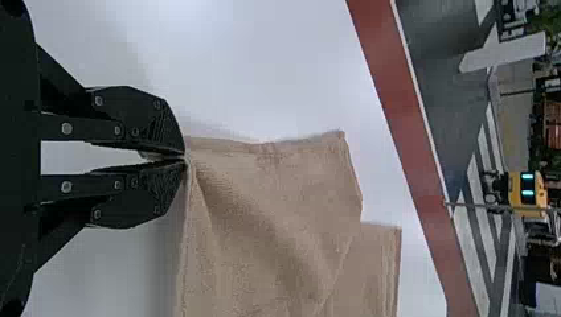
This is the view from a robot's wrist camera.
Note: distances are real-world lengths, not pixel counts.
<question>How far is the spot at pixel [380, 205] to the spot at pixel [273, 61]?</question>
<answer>About 33.0 cm apart.</answer>
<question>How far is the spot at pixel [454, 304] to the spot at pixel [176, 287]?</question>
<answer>About 412.6 cm apart.</answer>
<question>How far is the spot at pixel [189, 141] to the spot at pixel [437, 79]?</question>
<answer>About 377.5 cm apart.</answer>
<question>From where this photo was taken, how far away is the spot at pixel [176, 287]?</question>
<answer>I'd say 24.9 cm.</answer>
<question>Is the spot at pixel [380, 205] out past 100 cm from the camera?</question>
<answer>no</answer>
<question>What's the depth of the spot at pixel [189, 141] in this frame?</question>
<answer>I'd say 26.7 cm.</answer>
